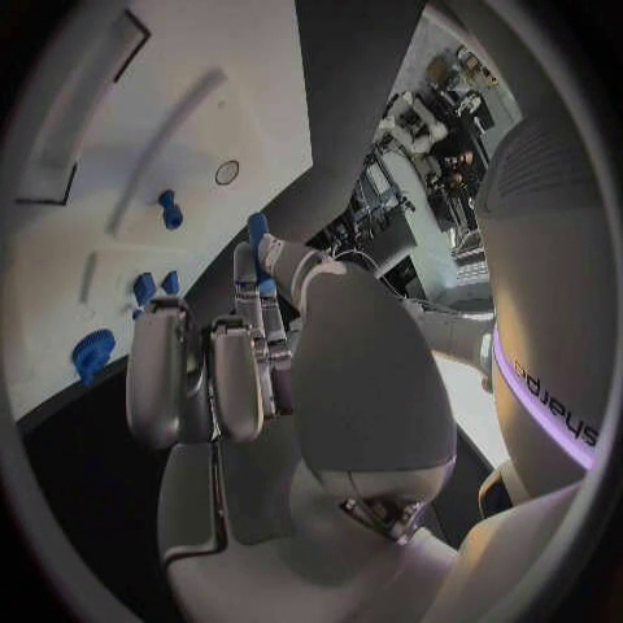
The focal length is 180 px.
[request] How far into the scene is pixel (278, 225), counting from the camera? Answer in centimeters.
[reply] 31.1 cm.
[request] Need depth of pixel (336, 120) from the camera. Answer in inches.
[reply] 5.9 in.
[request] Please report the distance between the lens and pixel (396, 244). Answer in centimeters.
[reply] 133.8 cm.
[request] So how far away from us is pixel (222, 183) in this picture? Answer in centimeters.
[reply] 12.4 cm.
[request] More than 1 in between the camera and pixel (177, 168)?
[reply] Yep.
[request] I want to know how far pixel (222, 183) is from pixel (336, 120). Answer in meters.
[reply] 0.137 m.
